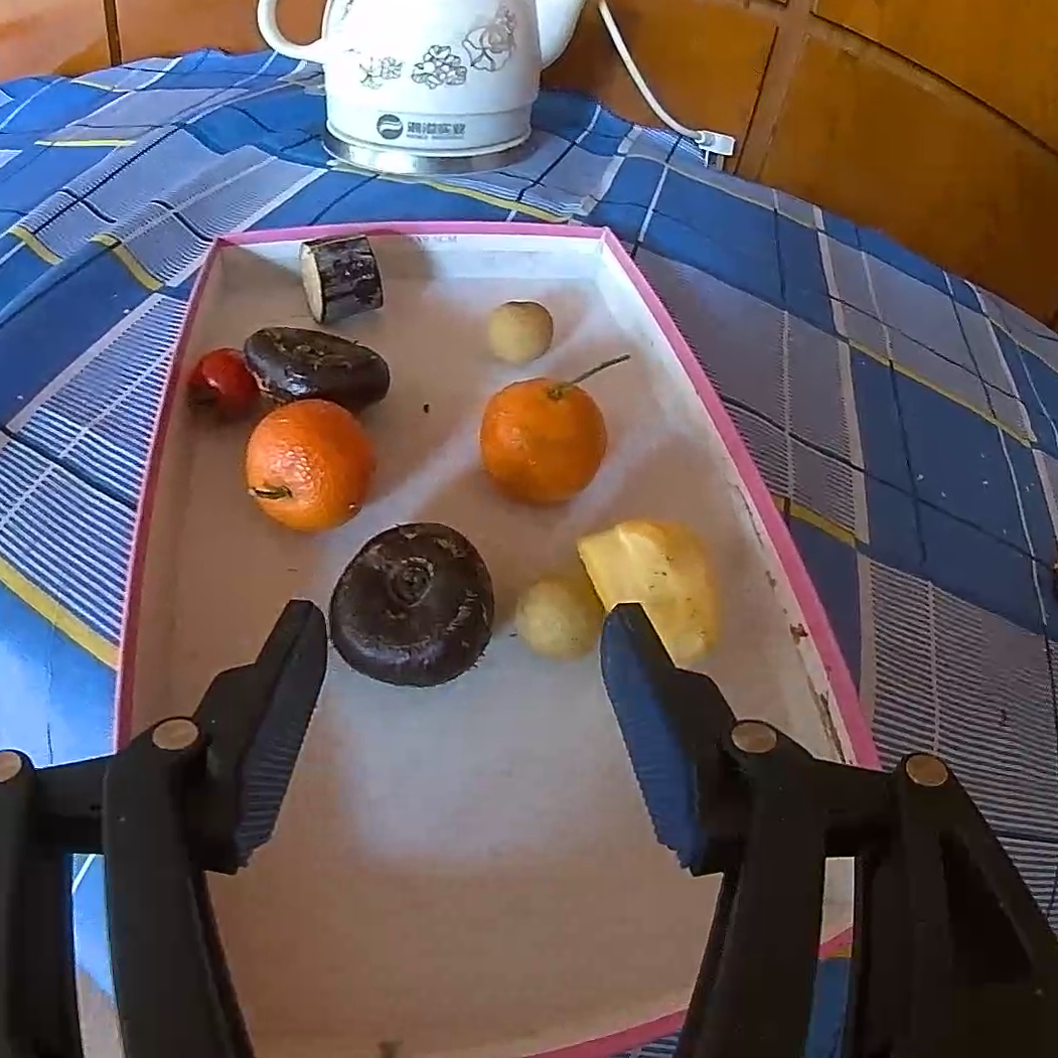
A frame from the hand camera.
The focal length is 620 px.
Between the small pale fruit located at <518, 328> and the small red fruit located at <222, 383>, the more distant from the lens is the small pale fruit.
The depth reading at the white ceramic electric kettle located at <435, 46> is 31 centimeters.
